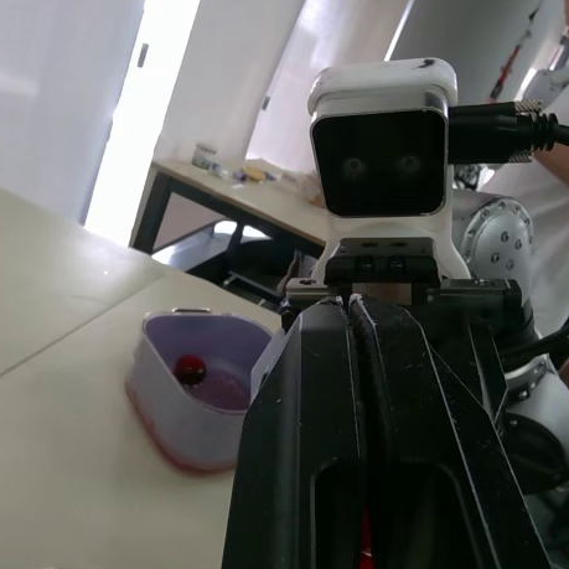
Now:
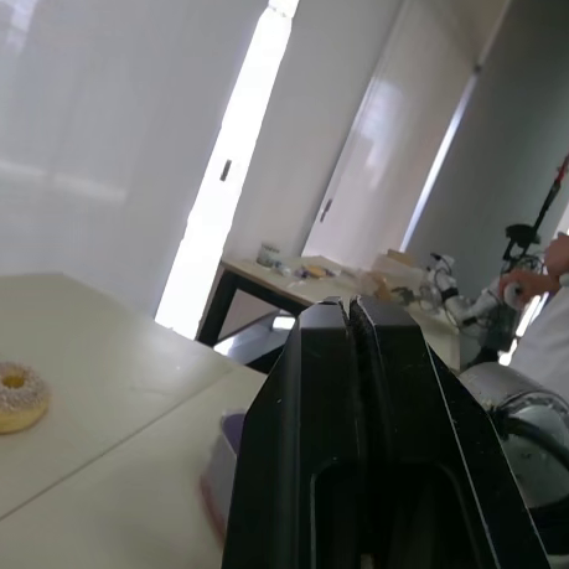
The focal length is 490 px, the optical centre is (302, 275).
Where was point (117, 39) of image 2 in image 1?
out of view
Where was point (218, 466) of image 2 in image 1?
[144, 369]
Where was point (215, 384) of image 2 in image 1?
[145, 289]
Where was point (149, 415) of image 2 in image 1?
[72, 322]
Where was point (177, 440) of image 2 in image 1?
[104, 345]
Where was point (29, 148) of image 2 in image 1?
out of view
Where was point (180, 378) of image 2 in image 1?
[107, 284]
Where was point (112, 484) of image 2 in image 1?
[31, 391]
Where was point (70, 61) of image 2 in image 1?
out of view
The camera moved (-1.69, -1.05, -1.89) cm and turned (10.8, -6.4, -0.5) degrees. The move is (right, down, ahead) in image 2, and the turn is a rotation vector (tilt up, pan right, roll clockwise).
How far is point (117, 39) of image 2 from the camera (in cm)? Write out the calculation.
In image 1: out of view, so can't triangulate
Depth by eye ~ 95.1 cm
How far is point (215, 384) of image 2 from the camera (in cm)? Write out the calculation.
In image 1: (145, 289)
Lens distortion: small
Corrected for the turn = (145, 289) rotated by (-10.8, 6.4, 0.5) degrees = (200, 380)
Parallax in x = 200 - 215 = -15 px
Pixels from centre = 200 - 302 = -102 px
Depth = (focal length * move right - pixels from centre * move ahead) / parallax = (490 * (-1.69) - (-102) * (-1.89)) / (-15) = (-828.1 - 192.78) / (-15) = -1020.88 / (-15) = 68.1 cm
